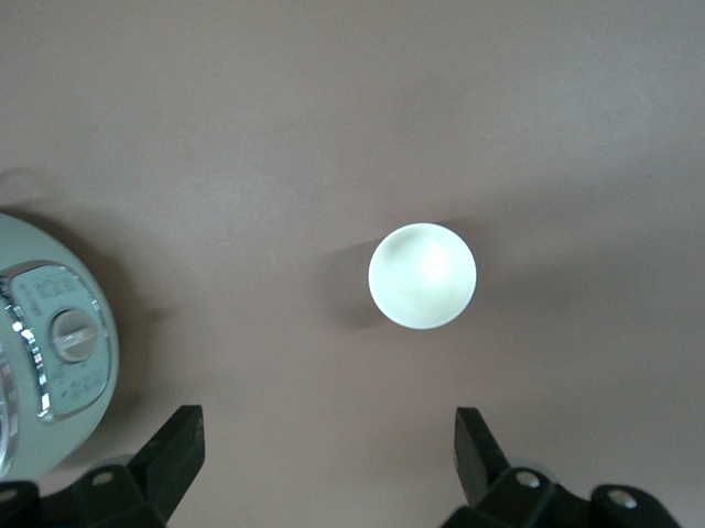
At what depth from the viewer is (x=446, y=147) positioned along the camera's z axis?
1.223 ft

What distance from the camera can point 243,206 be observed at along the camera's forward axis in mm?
386

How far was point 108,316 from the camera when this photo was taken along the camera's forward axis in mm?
371

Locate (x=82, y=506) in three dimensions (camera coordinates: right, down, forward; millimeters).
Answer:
(-61, 53, 95)

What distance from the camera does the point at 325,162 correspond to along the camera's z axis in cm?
37.8

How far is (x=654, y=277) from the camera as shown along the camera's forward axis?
0.383m

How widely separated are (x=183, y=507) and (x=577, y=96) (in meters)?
0.542

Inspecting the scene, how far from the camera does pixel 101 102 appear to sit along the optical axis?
0.377 m

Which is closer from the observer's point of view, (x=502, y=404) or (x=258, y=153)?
(x=258, y=153)

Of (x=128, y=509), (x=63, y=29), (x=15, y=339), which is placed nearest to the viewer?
(x=128, y=509)

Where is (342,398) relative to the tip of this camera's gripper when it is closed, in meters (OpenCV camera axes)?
(-0.003, 0.063, 0.245)

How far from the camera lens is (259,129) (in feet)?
1.232

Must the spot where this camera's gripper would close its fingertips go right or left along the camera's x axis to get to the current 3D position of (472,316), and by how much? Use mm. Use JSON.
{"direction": "right", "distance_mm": 117}

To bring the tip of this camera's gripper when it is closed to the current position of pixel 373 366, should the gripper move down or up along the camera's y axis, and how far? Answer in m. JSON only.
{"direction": "down", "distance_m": 0.030}

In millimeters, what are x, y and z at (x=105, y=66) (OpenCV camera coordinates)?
(-221, -178, 372)

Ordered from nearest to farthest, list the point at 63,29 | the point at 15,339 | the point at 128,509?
1. the point at 128,509
2. the point at 15,339
3. the point at 63,29

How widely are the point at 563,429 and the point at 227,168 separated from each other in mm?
398

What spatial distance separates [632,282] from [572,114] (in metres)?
0.160

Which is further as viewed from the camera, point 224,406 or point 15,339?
point 224,406

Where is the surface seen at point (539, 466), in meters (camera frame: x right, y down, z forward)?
(0.178, 0.193, 0.411)

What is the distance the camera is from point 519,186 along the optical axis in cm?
37.5

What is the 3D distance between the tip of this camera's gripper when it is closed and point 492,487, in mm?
76

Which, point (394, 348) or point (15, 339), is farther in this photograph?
point (394, 348)

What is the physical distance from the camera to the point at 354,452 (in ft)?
1.367

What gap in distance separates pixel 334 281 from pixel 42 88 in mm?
311

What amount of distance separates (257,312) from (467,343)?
0.198m

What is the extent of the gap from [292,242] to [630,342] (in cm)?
32.5
